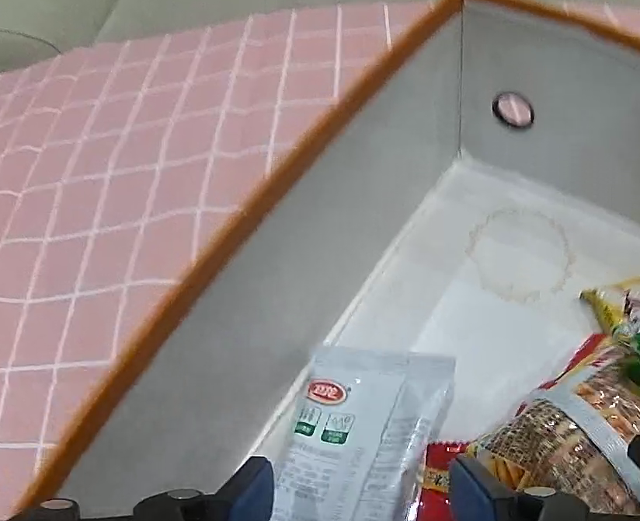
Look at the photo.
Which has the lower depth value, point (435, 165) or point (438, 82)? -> From the camera's viewpoint, the closer of point (435, 165) and point (438, 82) is point (438, 82).
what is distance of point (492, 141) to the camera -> Point (492, 141) appears at a camera distance of 30.6 cm.
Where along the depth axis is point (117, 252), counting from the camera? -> The range from the camera to point (117, 252) is 32.8 cm.
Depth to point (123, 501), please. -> The camera sees point (123, 501) at a depth of 17.4 cm.
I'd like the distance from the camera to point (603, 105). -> The depth of point (603, 105) is 24.5 cm.
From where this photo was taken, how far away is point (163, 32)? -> The distance from the camera to point (163, 32) is 49.5 cm.
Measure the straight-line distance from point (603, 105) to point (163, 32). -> A string stretched from point (603, 105) to point (163, 32) would measure 39.7 cm.
